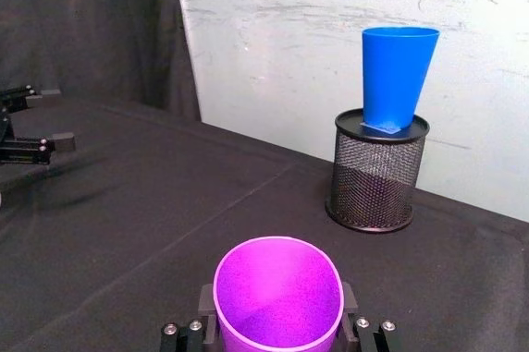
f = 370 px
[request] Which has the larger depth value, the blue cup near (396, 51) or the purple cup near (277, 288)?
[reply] The blue cup lies farther out.
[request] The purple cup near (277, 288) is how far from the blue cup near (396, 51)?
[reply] About 22.4 centimeters, straight-line.
